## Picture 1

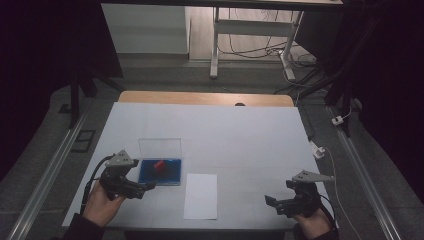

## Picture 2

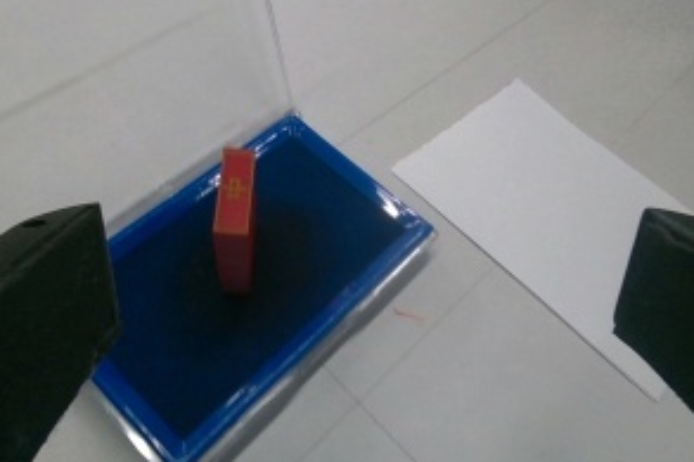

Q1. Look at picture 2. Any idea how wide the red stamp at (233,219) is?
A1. 1.2 cm

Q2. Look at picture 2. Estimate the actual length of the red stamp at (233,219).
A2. 5.0 cm

